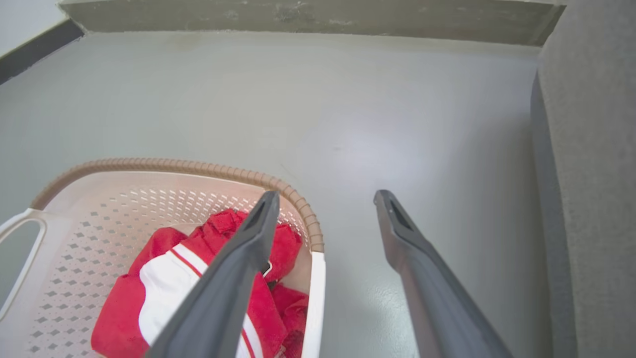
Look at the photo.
Prompt: Along the viewing direction, how far away is pixel (x=129, y=211) in cm?
Response: Approximately 28.5 centimetres

Prompt: How much extra distance from the camera does pixel (x=168, y=235) have compared with pixel (x=233, y=246) in cm?
Response: Approximately 21.8 centimetres

Prompt: Which of pixel (x=52, y=188) or pixel (x=148, y=225) is the shorter distance from the camera?
Response: Pixel (x=52, y=188)

Prompt: Measure how far pixel (x=148, y=225) and pixel (x=150, y=333) are from each other. Measure in cm.
Response: Approximately 13.3 centimetres

Prompt: Tell me how far it is between pixel (x=52, y=188) and pixel (x=168, y=235). Measure in cm.
Response: Approximately 12.0 centimetres

